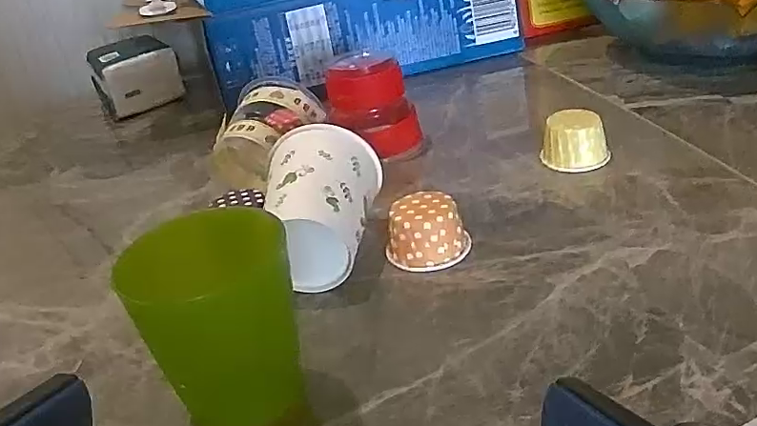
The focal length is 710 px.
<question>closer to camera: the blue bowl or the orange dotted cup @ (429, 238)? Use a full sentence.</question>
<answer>Of the blue bowl and the orange dotted cup @ (429, 238), nearest the camera position is the orange dotted cup.</answer>
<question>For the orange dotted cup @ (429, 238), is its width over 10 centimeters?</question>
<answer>no</answer>
